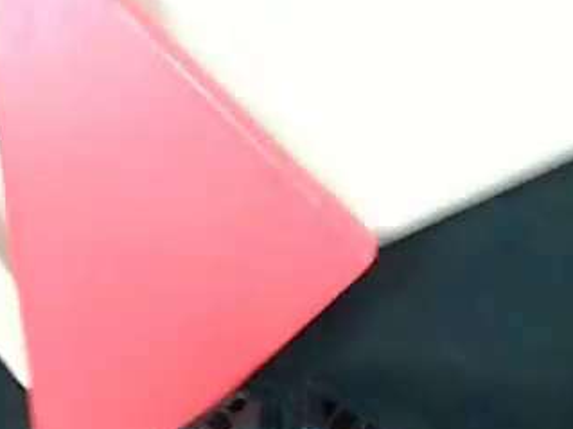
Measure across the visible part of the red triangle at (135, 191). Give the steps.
Actual size ≈ 4.4 cm
Edge pixels: (6, 208), (304, 171)
Apparent size = sqrt((304 - 6)^2 + (208 - 171)^2) = 300 px
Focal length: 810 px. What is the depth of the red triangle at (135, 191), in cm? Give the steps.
Depth = focal length * actual size / apparent size = 810 * 4.4 / 300 = 11.9 cm
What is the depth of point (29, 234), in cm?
12.3
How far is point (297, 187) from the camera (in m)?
0.122
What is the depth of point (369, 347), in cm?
13.8
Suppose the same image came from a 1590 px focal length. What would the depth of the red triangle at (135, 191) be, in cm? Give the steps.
Depth = focal length * actual size / apparent size = 1590 * 4.4 / 300 = 23.3 cm
